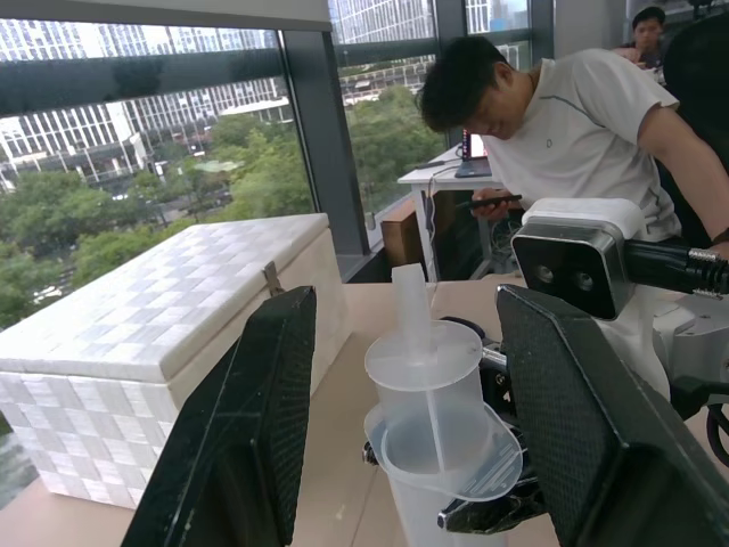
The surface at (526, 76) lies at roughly 98 cm from the camera.
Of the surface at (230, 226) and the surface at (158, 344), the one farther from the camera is the surface at (230, 226).
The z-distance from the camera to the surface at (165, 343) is 34 cm.
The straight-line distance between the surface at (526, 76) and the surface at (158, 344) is 95 cm.
